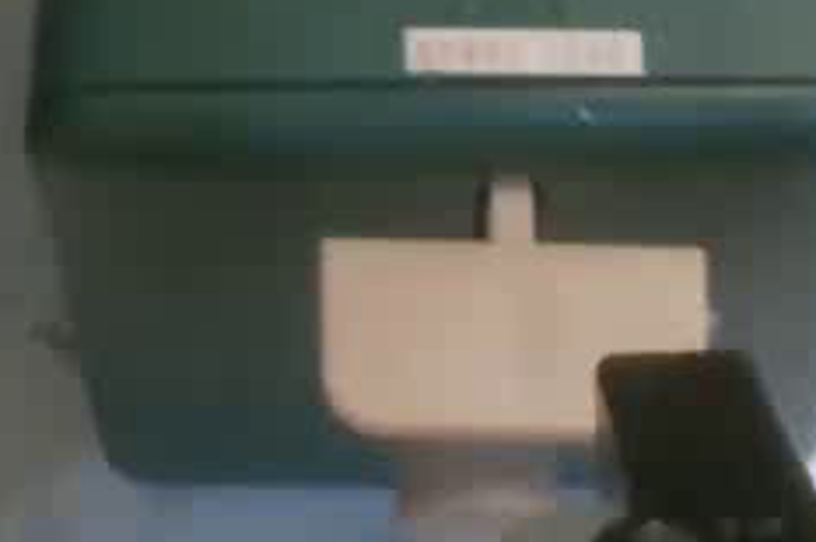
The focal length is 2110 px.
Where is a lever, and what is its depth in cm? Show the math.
Position in the image: (513, 337)
Opposite edges: (321, 321), (710, 306)
Span in pixels = sqrt((710 - 321)**2 + (321 - 306)**2) = 389 px
Actual span ~ 5.0 cm
Depth = focal length * actual span / span in pixels = 2110 * 5.0 / 389 = 27.1 cm
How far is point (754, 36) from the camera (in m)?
0.273
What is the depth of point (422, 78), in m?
0.270
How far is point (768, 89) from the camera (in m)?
0.270
